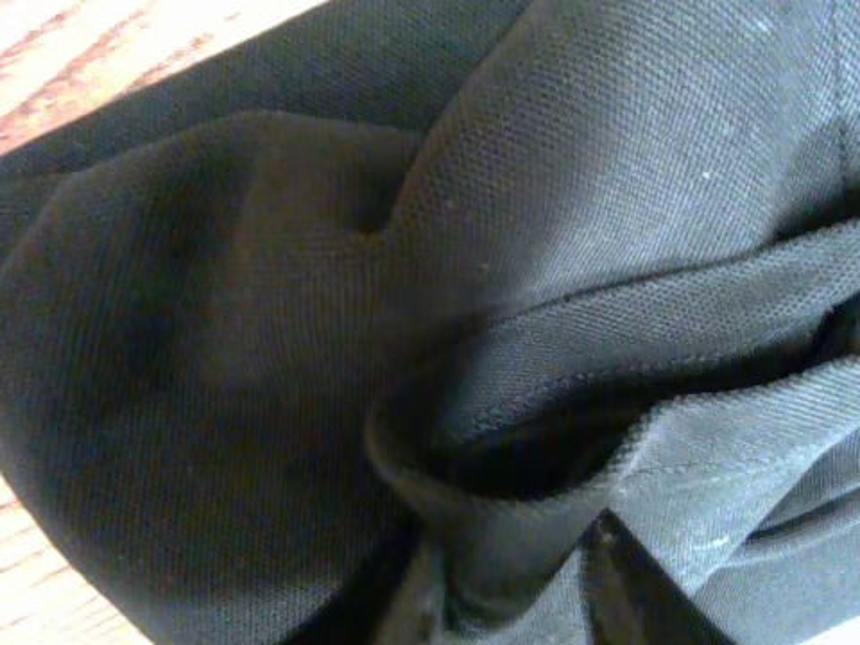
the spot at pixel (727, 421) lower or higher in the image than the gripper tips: Higher.
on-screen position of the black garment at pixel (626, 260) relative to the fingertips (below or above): Above.
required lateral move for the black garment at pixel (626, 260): Right.
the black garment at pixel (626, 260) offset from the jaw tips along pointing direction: 0.9 cm.
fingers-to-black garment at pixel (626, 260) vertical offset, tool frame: Up 4.3 cm.
